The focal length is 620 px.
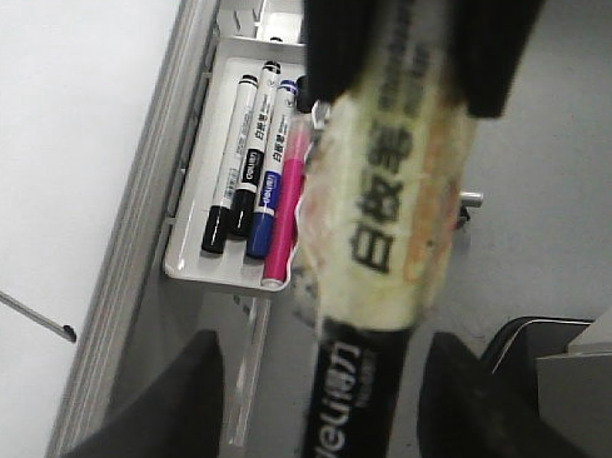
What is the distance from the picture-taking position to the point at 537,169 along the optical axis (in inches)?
46.91

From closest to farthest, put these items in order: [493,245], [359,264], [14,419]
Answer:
1. [359,264]
2. [14,419]
3. [493,245]

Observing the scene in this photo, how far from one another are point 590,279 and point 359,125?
1137 millimetres

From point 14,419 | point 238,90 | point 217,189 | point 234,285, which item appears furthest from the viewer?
point 238,90

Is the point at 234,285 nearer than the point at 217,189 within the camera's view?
Yes

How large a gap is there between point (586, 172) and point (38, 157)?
1.139m

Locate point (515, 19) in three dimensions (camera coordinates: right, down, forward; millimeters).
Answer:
(26, -26, 75)

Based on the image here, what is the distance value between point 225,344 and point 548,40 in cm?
106.2

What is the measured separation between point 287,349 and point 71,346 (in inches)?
34.30

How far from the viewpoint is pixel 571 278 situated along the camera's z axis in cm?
110.6

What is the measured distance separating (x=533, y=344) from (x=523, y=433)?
3.004 feet

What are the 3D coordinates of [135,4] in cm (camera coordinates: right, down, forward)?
(-8.0, -10.6, 29.1)

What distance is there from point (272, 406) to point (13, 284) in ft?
2.893

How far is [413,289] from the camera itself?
0.312 feet

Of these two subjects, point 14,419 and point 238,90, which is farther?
point 238,90

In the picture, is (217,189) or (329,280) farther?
(217,189)

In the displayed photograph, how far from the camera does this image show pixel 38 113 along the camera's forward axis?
0.251m

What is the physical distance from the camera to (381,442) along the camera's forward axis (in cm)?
10.3

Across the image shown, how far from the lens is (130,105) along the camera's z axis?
28.2 cm

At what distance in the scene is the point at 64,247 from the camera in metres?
0.251

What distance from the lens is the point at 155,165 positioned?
28.2cm

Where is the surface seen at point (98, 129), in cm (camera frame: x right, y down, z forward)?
(-9.0, -4.3, 26.9)

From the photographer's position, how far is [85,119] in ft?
0.870
